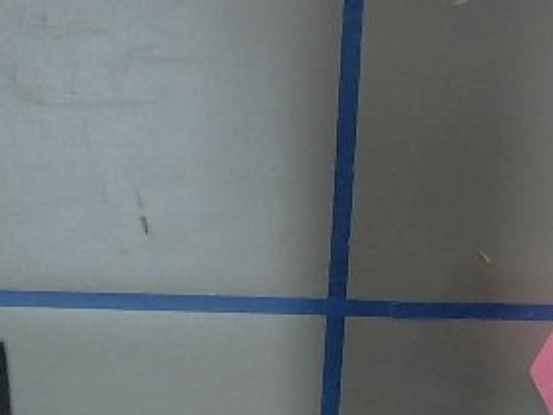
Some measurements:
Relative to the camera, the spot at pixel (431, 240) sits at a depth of 48.6 centimeters.
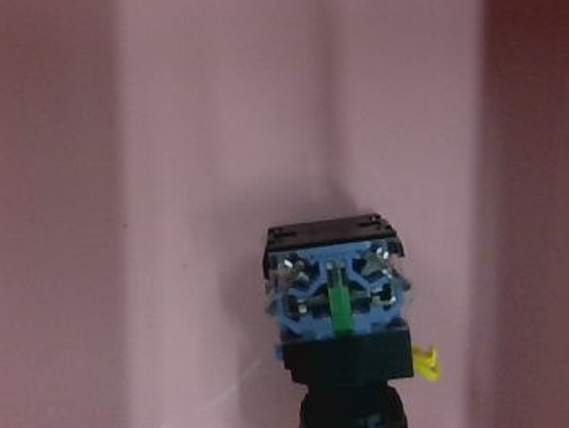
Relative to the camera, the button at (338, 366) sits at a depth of 19.0 centimeters.
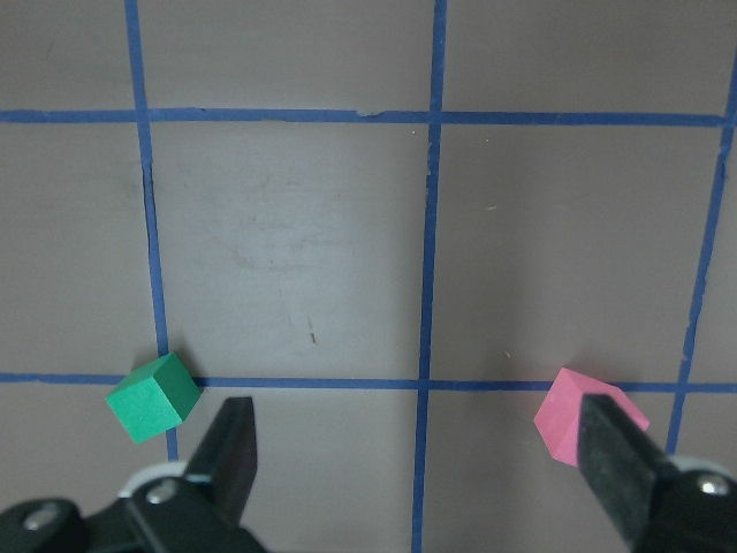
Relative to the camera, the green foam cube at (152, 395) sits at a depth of 44.7 centimeters.
